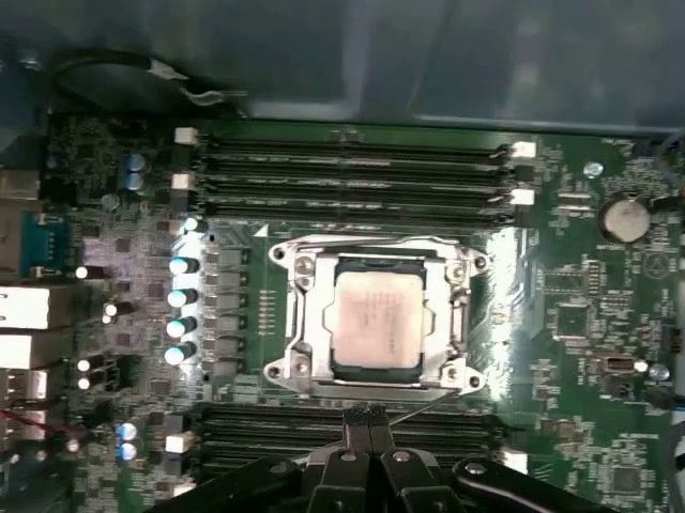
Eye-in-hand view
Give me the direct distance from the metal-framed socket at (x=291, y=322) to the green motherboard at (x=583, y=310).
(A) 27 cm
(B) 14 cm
B
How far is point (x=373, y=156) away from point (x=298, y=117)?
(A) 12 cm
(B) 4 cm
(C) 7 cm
B
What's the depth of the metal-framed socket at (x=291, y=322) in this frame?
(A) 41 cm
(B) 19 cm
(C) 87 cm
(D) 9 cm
B
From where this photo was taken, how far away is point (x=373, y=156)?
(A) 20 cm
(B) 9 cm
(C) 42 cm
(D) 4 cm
A
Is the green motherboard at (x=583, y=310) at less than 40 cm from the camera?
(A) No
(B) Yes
B
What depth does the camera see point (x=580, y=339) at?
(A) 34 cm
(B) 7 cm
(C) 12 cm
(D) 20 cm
D
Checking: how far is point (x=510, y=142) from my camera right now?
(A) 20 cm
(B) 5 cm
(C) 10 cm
A
